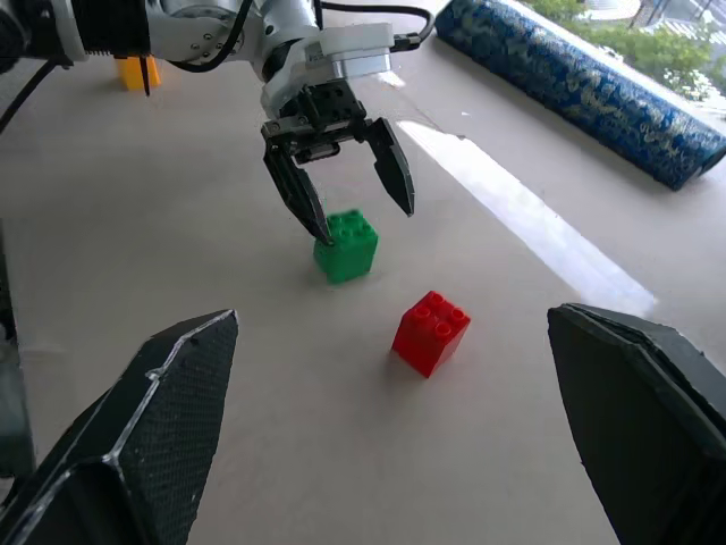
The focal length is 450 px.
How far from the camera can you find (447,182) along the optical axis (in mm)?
412

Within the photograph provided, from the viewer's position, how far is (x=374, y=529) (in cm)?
21.4

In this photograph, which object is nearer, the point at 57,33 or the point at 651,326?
the point at 651,326

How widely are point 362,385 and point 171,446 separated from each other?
0.663 feet

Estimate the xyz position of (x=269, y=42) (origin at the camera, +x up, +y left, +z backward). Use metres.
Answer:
(0.159, 0.060, -0.308)

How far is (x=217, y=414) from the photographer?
0.09m

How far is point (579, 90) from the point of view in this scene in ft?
1.66

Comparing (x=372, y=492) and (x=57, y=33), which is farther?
(x=57, y=33)

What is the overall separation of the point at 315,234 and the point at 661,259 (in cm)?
30.1

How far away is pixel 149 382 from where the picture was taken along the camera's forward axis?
0.218 ft

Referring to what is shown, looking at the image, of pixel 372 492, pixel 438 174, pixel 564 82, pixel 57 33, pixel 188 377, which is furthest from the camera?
pixel 564 82

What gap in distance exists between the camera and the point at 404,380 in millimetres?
270

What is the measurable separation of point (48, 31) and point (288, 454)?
28.3 cm

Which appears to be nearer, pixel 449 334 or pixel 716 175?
pixel 449 334

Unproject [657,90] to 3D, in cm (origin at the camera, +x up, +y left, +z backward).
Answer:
(20.8, -34.5, -50.7)

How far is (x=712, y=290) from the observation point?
357 millimetres

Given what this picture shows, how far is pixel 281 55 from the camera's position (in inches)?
11.99

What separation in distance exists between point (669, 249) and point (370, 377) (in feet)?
1.00

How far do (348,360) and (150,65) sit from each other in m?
0.36

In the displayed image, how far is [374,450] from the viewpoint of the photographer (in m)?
0.24

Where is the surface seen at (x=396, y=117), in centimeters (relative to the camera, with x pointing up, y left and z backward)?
(16.4, -4.2, -47.5)

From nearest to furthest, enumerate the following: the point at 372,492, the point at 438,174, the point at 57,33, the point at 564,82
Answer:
the point at 372,492 → the point at 57,33 → the point at 438,174 → the point at 564,82

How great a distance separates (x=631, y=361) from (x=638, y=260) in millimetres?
361
